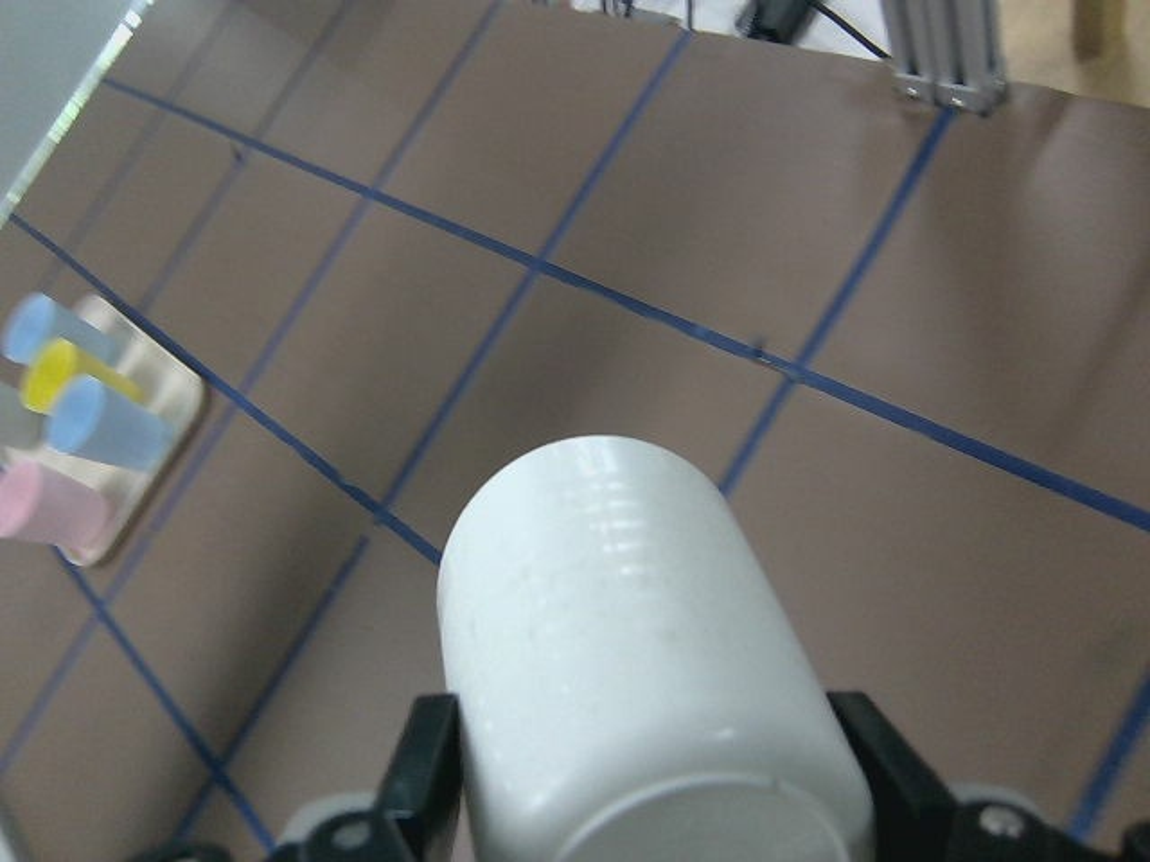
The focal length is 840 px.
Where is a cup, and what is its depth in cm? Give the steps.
Pixel: (101, 426)
Endpoints: (94, 460), (125, 398)
Span in the image = √((125 - 94)² + (460 - 398)²) = 69 px
True span ≈ 6.4 cm
Distance = focal length · true span / span in the image = 840 · 6.4 / 69 = 77.9 cm
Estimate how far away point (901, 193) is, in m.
0.554
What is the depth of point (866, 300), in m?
0.538
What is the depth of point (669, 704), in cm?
12.6
